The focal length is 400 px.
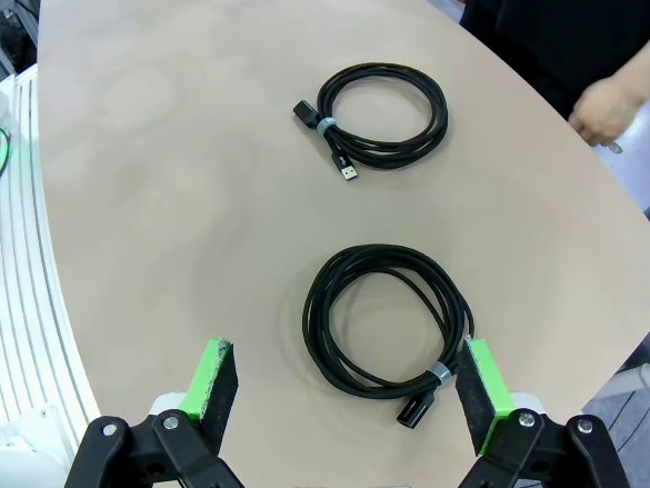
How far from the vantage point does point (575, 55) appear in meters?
0.483

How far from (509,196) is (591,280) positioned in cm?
12.2

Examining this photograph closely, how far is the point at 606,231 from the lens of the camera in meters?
0.357

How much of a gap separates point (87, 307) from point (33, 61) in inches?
95.81

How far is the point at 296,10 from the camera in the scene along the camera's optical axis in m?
0.516

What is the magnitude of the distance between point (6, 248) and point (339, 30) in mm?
641

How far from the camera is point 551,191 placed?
1.240 feet

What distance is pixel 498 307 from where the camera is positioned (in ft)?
1.081

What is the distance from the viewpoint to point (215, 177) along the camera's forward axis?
394mm

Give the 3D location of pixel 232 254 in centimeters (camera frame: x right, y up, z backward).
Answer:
(-8.4, -0.9, -35.8)

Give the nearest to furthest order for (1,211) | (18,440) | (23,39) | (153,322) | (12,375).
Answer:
(153,322), (18,440), (12,375), (1,211), (23,39)

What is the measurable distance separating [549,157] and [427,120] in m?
0.147

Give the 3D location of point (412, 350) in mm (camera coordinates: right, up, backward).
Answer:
(72, -88, -317)

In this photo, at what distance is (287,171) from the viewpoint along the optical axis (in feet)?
1.292

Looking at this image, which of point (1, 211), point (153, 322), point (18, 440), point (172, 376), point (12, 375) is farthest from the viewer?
point (1, 211)

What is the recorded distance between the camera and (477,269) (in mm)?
345

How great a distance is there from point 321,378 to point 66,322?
40.4 cm

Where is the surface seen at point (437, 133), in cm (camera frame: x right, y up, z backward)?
(11.5, 11.3, -39.1)

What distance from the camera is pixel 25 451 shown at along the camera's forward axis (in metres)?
0.361

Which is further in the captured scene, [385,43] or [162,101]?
[385,43]

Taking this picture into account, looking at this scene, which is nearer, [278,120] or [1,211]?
[278,120]

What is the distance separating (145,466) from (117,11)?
2.438 ft

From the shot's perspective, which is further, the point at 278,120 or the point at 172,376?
the point at 278,120
